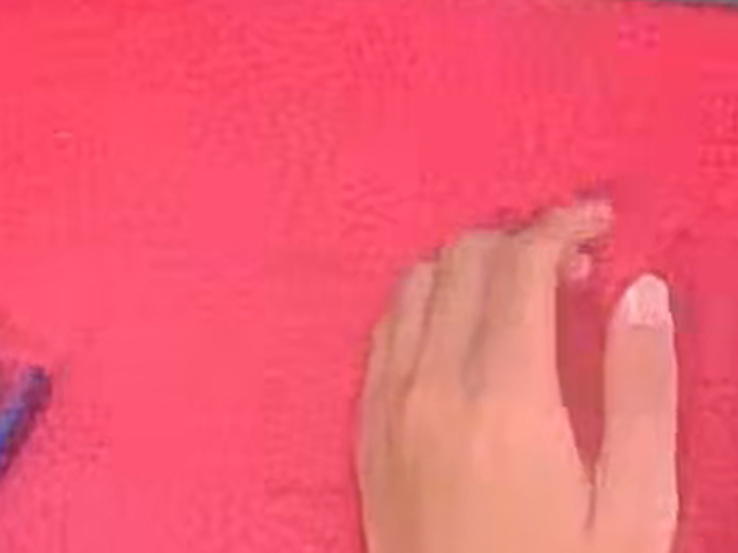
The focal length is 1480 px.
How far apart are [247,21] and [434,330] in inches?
8.93

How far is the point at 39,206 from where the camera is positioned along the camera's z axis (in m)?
0.572

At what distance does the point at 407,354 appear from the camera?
1.462 feet

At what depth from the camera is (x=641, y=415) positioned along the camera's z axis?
1.392 ft

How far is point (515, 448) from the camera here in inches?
16.42

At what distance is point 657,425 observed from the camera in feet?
1.395

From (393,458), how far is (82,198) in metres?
0.202

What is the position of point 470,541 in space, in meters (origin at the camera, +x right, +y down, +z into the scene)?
(0.028, 0.074, 0.422)

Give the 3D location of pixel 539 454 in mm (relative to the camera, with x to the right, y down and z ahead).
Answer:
(47, 49, 417)

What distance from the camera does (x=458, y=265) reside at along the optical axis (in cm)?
45.1

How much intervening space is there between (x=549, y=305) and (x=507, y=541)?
67 mm

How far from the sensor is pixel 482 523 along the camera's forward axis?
0.420 metres

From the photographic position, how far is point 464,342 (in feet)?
1.427

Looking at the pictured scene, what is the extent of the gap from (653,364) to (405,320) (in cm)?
7.5

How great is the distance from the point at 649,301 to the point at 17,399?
0.200 metres

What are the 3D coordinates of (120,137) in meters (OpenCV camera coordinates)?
(-0.100, -0.056, 0.589)

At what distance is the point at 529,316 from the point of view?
16.92 inches
